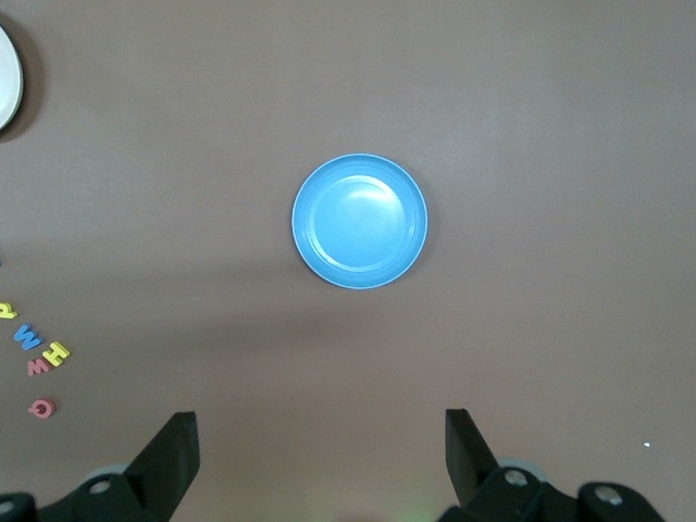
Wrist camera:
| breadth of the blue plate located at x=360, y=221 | 20.0 cm |
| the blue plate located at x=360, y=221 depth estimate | 63.1 cm |
